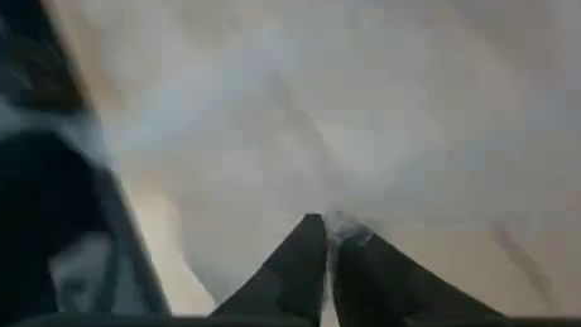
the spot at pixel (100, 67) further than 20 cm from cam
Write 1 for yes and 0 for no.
1
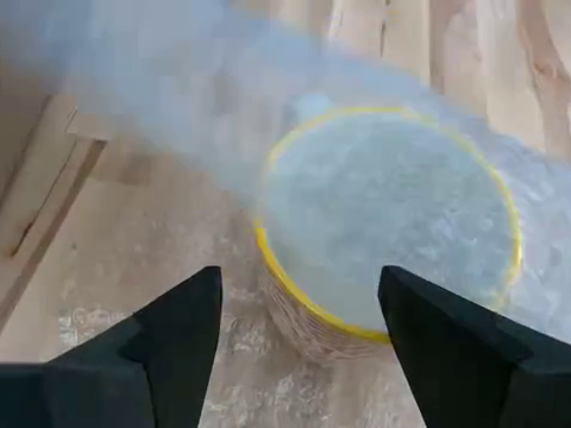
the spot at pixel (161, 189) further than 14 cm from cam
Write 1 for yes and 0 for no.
1
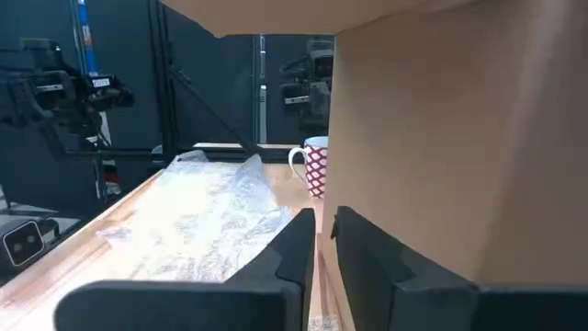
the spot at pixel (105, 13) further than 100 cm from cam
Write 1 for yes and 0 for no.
0
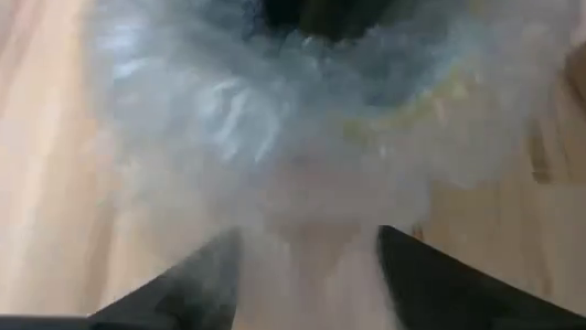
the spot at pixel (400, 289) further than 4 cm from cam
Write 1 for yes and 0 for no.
1
